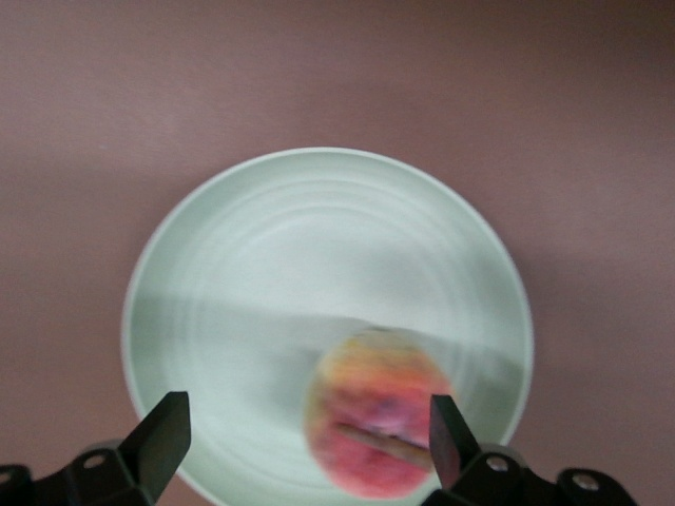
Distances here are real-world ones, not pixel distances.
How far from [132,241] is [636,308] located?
0.305m

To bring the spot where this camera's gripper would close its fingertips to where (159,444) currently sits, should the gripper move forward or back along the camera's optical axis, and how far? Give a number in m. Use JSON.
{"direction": "back", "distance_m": 0.039}

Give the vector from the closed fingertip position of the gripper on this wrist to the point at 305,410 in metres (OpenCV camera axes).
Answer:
(-0.011, 0.037, 0.089)

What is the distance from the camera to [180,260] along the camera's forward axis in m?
0.237

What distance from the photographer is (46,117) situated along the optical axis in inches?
9.61

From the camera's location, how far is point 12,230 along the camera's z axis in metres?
0.255

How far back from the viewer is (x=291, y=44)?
230mm

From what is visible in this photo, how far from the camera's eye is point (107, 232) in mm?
252

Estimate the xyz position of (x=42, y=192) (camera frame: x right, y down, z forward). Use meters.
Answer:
(-0.184, -0.039, 0.251)

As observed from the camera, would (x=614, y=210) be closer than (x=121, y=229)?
Yes

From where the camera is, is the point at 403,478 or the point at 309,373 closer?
the point at 403,478

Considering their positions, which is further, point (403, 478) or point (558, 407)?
point (558, 407)

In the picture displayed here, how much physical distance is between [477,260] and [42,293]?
0.271 m

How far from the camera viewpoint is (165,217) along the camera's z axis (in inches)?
9.78

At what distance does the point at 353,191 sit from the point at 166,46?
13.8 cm

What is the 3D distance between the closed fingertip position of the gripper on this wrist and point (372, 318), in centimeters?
8.8

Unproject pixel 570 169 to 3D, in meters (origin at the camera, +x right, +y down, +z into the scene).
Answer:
(0.130, -0.048, 0.229)

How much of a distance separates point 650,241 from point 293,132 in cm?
21.4

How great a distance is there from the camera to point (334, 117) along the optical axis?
0.766ft

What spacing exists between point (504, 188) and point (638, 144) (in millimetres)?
77

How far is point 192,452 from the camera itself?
0.821ft

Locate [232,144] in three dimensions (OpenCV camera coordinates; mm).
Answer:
(-63, -65, 240)

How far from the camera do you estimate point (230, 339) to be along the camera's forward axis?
0.822ft

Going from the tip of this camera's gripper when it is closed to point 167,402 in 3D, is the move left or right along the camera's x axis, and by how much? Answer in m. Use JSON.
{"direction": "left", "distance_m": 0.048}

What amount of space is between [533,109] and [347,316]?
15.8 cm
